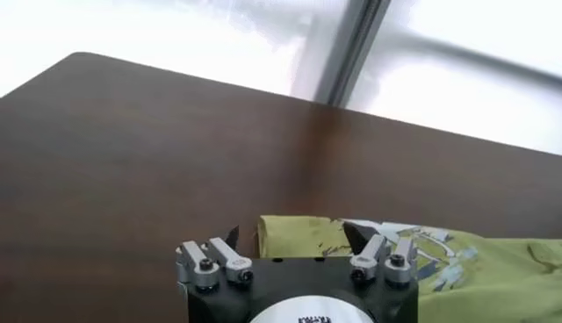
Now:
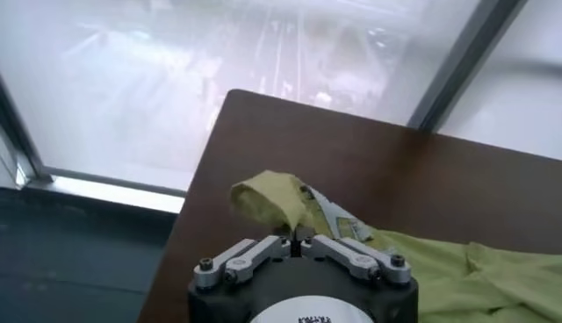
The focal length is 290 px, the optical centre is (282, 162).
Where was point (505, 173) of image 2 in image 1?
[393, 137]
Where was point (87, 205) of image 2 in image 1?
out of view
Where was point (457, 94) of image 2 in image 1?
[356, 69]
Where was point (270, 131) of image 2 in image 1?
[115, 90]
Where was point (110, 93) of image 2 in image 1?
out of view
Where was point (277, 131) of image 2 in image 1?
[125, 90]
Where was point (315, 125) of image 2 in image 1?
[180, 88]
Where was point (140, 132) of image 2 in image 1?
hidden
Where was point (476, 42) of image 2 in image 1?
[364, 11]
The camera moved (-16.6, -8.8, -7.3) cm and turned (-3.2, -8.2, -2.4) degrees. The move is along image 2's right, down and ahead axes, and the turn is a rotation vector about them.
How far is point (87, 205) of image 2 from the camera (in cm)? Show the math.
In image 1: out of view, so can't triangulate
Estimated depth ≈ 111.9 cm
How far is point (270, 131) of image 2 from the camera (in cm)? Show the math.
In image 1: (115, 90)
Lens distortion: small
Corrected for the turn = (115, 90) rotated by (3.2, 8.2, 2.4) degrees = (168, 72)
Disparity in x = 168 - 270 = -102 px
Pixels from centre = 168 - 282 = -114 px
Depth = (focal length × move right - pixels from centre × move ahead) / disparity = (290 × (-16.6) - (-114) × (-7.3)) / (-102) = (-4814 - 832.2) / (-102) = -5646.2 / (-102) = 55.4 cm
